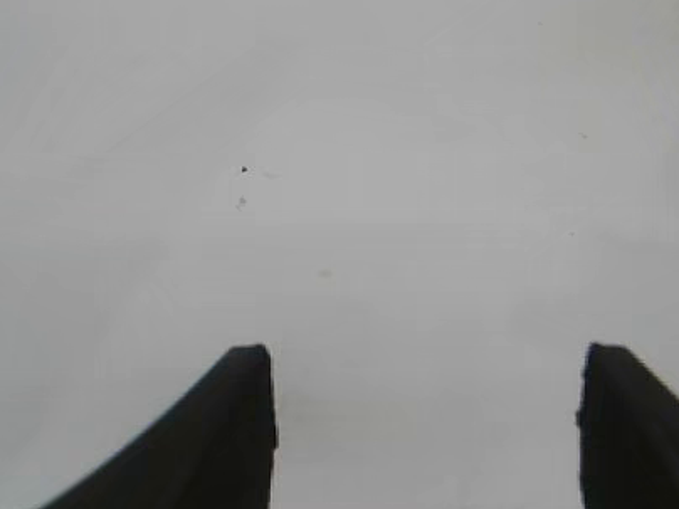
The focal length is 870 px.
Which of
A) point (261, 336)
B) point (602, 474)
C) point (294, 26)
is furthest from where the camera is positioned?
point (294, 26)

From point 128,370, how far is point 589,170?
0.751 ft

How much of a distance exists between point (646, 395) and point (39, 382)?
1.065ft

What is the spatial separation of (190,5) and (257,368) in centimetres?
42.2

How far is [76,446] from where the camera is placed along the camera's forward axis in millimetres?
365

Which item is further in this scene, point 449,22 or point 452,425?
point 449,22

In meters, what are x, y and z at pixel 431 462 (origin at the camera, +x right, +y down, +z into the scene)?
(0.036, 0.082, 0.345)

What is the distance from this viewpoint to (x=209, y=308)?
1.286 ft

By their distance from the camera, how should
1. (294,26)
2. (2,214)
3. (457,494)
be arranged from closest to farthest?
(457,494) < (2,214) < (294,26)

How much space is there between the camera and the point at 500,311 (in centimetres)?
37.6

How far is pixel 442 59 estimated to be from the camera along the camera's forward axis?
460mm

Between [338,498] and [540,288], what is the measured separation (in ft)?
0.41

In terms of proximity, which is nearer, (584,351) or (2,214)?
(584,351)

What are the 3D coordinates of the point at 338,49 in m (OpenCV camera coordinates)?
(0.000, -0.112, 0.470)

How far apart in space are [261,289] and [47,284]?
0.10m

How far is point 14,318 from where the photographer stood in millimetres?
399

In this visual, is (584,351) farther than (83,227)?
No

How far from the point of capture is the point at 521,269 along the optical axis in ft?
1.27

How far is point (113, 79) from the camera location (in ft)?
1.55

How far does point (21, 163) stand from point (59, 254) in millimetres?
62

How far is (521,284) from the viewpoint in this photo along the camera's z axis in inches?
15.03

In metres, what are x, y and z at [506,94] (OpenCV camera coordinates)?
(0.087, -0.083, 0.443)

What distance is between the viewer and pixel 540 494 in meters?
0.33
